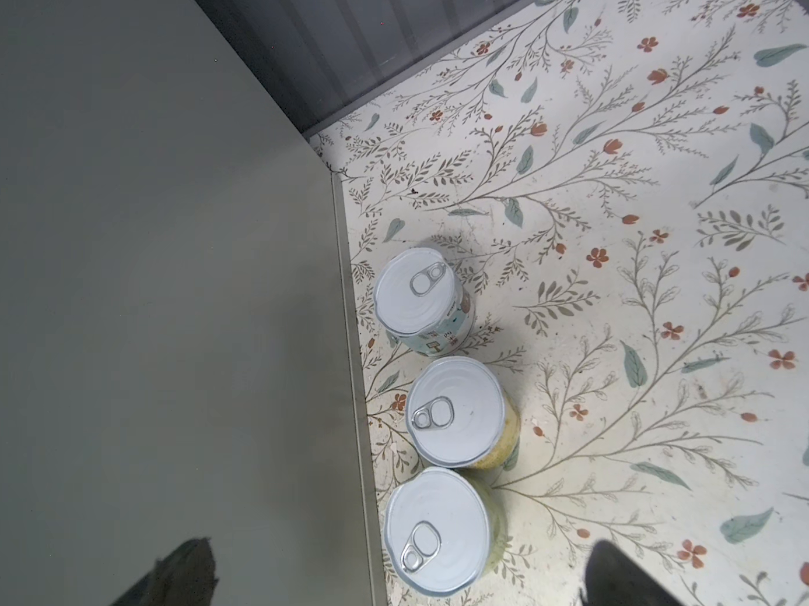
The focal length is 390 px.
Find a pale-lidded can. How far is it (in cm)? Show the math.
Position in the image: (420, 295)
Edge pixels: (390, 261), (456, 347)
Size in pixels = √((456 − 390)² + (347 − 261)²) = 108 px
Physical size ≈ 9.2 cm
Depth = focal length × physical size / size in pixels = 390 × 9.2 / 108 = 33.2 cm
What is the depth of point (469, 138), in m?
0.434
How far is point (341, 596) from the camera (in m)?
0.283
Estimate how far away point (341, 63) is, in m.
0.527
